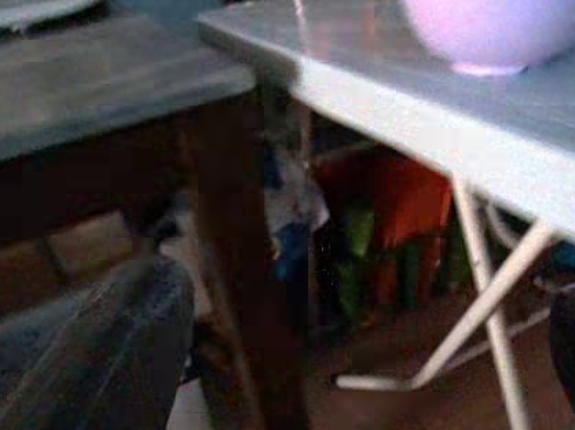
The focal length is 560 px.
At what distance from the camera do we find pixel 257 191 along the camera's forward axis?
0.528 meters

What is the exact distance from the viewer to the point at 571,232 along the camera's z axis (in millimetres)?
260

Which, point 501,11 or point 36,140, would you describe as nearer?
point 501,11

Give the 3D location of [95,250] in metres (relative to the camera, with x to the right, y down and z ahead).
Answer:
(-0.334, 0.064, 1.003)

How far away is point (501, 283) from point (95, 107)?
1.501 ft

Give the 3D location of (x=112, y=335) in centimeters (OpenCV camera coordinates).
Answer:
(-2.2, 1.6, 7.2)

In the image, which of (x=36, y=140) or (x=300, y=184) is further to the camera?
(x=300, y=184)

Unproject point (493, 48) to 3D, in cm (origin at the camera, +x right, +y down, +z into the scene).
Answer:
(12.7, -10.3, 34.0)

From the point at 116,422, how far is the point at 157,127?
1.334ft

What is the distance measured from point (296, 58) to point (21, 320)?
2.257 ft

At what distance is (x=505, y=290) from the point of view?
621 millimetres

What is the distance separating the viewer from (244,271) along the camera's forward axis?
558 millimetres

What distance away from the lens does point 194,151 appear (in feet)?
1.586

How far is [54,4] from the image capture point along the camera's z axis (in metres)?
0.721

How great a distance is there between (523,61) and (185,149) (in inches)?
10.74

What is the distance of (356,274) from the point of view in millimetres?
1010

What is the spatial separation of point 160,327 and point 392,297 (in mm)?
1042

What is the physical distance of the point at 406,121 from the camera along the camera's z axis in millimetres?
369

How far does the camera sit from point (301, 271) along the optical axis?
1033 mm

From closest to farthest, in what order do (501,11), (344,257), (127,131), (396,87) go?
(501,11) → (396,87) → (127,131) → (344,257)

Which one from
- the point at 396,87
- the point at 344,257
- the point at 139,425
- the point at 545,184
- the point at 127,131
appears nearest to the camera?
the point at 139,425

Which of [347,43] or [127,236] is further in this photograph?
[127,236]

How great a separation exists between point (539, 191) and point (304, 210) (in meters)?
0.589
